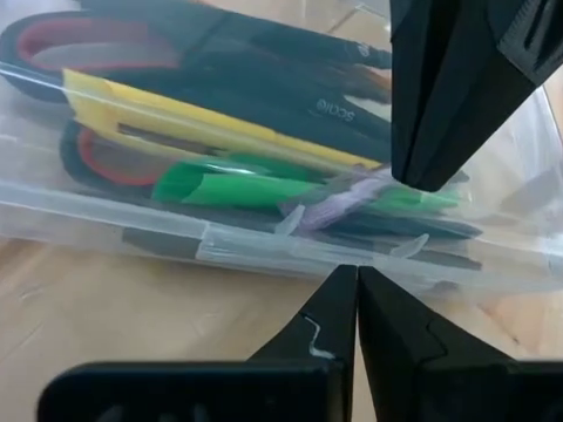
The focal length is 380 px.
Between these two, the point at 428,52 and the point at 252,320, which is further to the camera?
the point at 252,320

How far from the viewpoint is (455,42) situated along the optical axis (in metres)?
0.092

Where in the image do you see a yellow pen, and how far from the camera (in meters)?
[211, 123], 0.146 meters

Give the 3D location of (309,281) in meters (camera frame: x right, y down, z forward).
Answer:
(0.011, 0.029, 0.152)

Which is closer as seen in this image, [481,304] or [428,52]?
[428,52]

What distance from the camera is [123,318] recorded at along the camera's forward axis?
124mm

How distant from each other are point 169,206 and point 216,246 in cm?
2.3

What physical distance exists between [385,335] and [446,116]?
60mm

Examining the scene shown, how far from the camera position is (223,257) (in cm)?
13.8

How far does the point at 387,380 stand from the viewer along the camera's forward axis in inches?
2.80

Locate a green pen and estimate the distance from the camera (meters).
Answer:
(258, 186), 0.149 meters

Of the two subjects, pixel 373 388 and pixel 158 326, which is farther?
pixel 158 326

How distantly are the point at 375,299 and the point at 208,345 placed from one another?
7.2cm

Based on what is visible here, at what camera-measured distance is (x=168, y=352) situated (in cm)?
12.5

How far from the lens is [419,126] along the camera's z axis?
0.104m

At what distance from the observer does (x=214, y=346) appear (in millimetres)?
131

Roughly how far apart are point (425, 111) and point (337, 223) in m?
0.067

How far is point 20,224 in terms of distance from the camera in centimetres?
11.9

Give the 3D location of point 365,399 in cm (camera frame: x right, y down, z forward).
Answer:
(3.0, 6.7, 13.2)

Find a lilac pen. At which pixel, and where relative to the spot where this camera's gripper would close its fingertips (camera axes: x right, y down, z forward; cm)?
(340, 202), offset (0.3, -2.4, 4.7)
